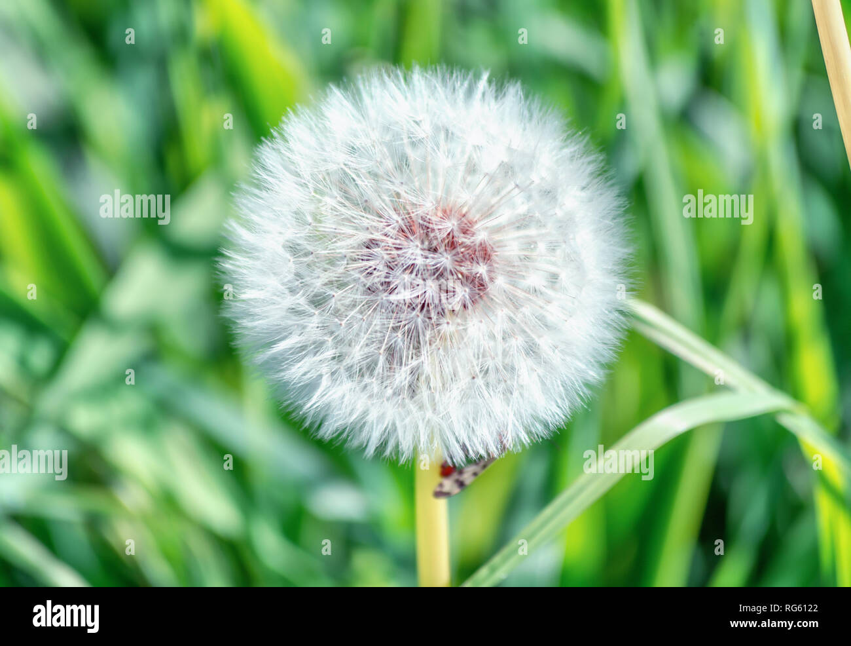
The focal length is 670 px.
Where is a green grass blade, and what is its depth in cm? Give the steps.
Location: (604, 481)
Opposite edges: (464, 584), (773, 394)
Apparent size = sqrt((773 - 464)^2 + (584 - 394)^2) = 363 px
Actual size: about 4.2 cm
Distance = focal length * actual size / apparent size = 670 * 4.2 / 363 = 7.8 cm
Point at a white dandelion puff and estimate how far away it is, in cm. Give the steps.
Location: (430, 266)
Opposite edges: (253, 181), (610, 356)
Apparent size = sqrt((610 - 253)^2 + (356 - 181)^2) = 398 px
Actual size: about 4.6 cm
Distance = focal length * actual size / apparent size = 670 * 4.6 / 398 = 7.7 cm
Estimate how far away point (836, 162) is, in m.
0.108
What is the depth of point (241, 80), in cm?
9.6
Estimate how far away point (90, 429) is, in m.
0.099
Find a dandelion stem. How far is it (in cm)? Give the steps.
Location: (431, 525)
Opposite edges: (425, 455), (434, 586)
Apparent size = sqrt((434 - 425)^2 + (586 - 455)^2) = 131 px
Actual size: about 1.6 cm
Distance = focal length * actual size / apparent size = 670 * 1.6 / 131 = 8.2 cm
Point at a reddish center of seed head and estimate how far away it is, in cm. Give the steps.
Location: (428, 266)
Opposite edges: (366, 280), (493, 251)
Apparent size = sqrt((493 - 366)^2 + (280 - 251)^2) = 130 px
Actual size: about 1.4 cm
Distance = focal length * actual size / apparent size = 670 * 1.4 / 130 = 7.2 cm
